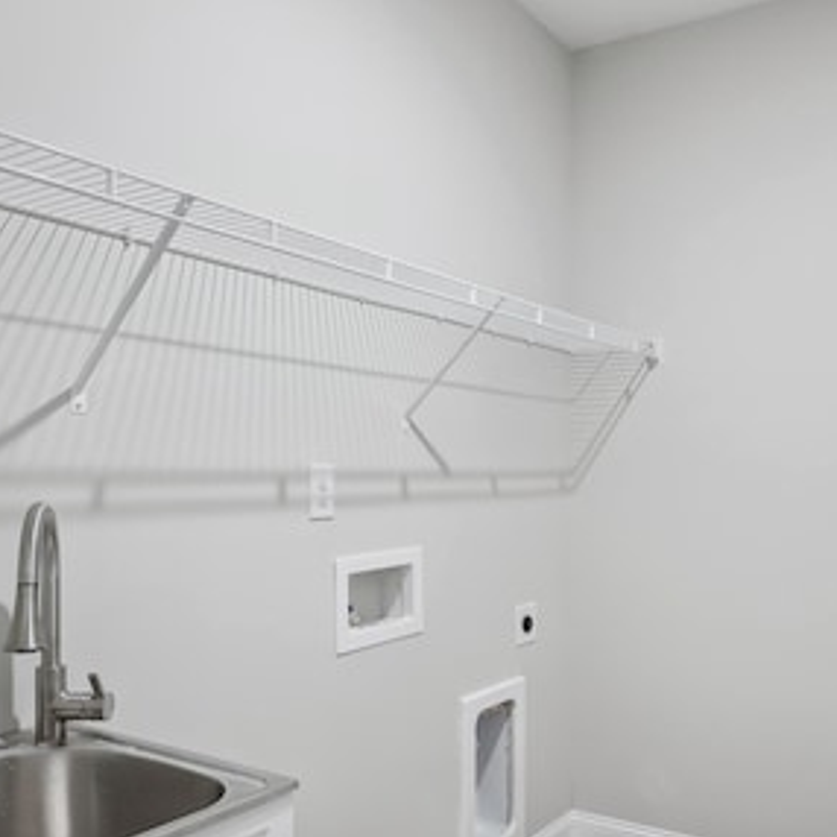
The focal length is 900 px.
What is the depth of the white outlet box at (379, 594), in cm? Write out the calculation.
Edges: (378, 551), (378, 645)
True size ≈ 23.9 cm
Apparent size = 645 - 551 = 94 px
Depth = focal length × true size / apparent size = 900 × 23.9 / 94 = 228.8 cm
